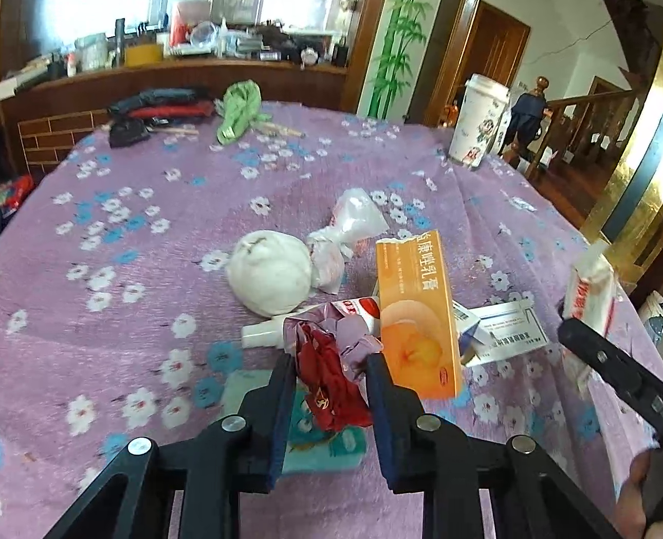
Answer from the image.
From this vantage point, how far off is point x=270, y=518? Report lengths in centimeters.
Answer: Point x=270, y=518 sits about 12.6 cm away.
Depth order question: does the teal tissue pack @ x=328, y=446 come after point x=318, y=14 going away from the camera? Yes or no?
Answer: No.
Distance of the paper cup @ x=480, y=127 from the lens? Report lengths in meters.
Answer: It's about 0.503 m away.
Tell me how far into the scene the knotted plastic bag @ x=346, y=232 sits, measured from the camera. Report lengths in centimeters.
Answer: Approximately 26.4 cm.
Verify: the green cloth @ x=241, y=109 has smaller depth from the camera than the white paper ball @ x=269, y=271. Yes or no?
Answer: No.
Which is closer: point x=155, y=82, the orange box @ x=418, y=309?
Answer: The orange box @ x=418, y=309 sits closer.
